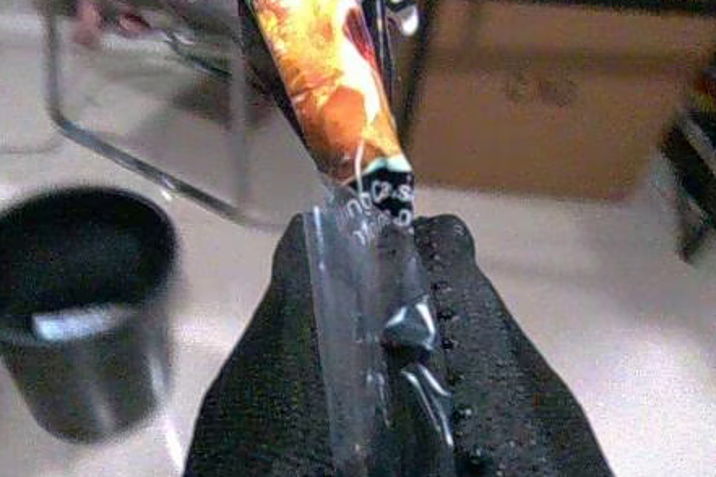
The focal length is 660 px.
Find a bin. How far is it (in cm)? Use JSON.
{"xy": [81, 296], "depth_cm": 92.0}
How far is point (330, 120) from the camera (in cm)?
9.5
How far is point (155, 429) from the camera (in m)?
0.865
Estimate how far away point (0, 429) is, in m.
0.851
